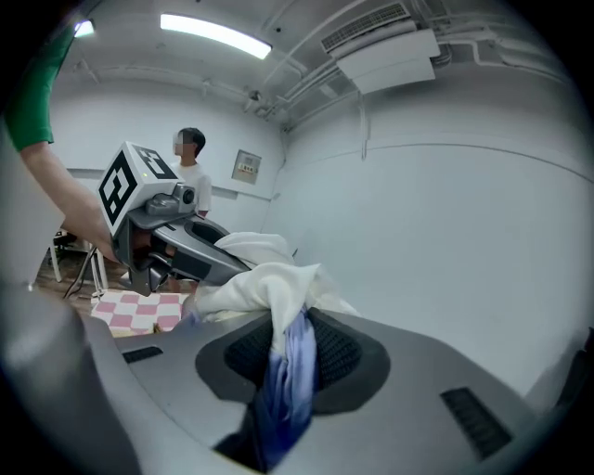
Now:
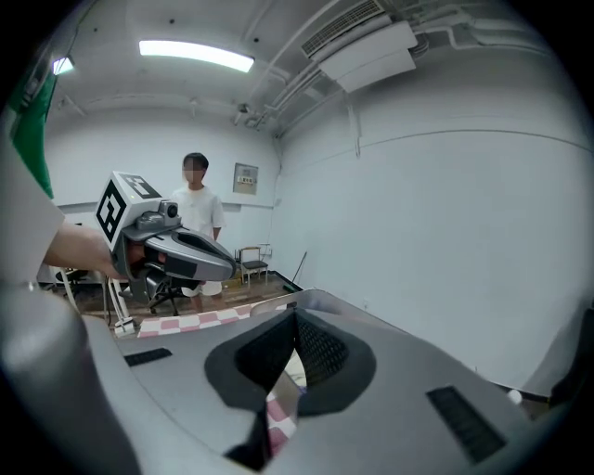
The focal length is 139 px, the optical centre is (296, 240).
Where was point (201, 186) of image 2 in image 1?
[193, 163]
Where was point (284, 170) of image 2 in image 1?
[288, 163]
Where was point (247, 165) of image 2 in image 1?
[250, 154]
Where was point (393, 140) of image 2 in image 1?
[403, 146]
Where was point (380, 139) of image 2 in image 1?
[388, 144]
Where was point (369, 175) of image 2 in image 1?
[372, 179]
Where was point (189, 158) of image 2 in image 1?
[184, 131]
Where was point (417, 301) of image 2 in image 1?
[404, 317]
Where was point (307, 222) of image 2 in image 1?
[302, 219]
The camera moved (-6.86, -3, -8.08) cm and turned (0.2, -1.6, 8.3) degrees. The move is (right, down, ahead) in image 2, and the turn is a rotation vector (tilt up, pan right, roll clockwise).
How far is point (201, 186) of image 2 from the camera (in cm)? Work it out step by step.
In image 1: (193, 163)
Lens distortion: too large to triangulate
Depth by eye ≈ 96.5 cm
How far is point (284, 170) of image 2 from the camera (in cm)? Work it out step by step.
In image 1: (288, 163)
Lens distortion: small
Without the rotation = (288, 163) rotated by (-0.2, 1.6, -8.3) degrees = (281, 165)
Parallax in y = 165 - 170 = -5 px, too small to triangulate
Depth by eye ≈ 256.7 cm
